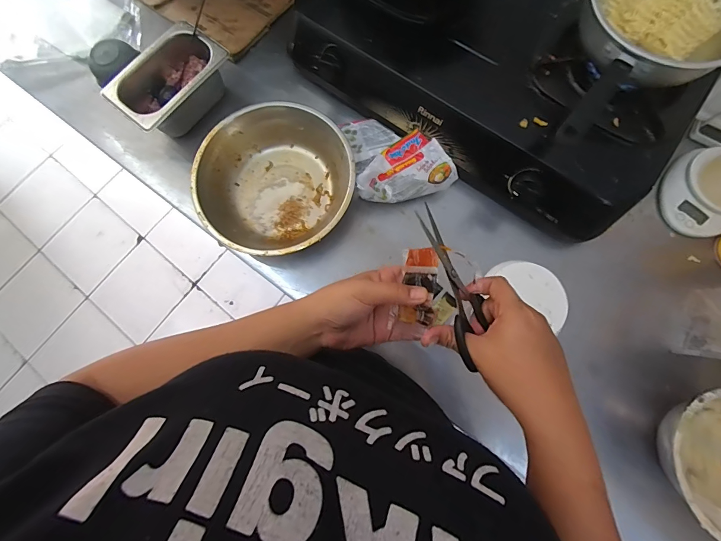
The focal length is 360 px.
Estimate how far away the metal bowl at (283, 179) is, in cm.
56.0
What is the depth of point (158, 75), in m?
0.548
